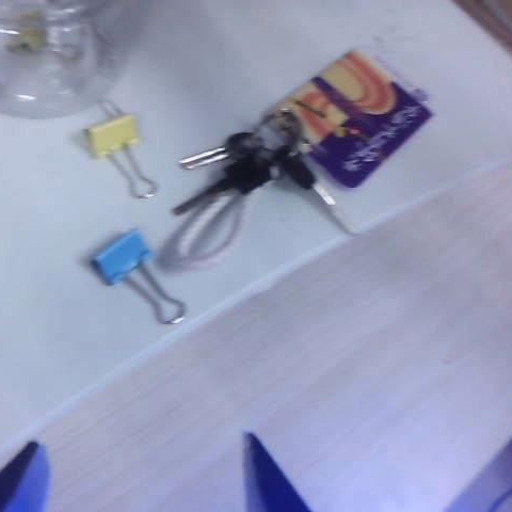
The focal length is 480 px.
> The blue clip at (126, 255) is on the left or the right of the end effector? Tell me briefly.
Left, I think.
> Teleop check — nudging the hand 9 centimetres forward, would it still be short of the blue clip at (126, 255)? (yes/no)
Yes
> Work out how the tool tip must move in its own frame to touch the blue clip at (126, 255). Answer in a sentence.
It's 2.3 centimetres to the left, 3.1 centimetres down and 13.6 centimetres forward.
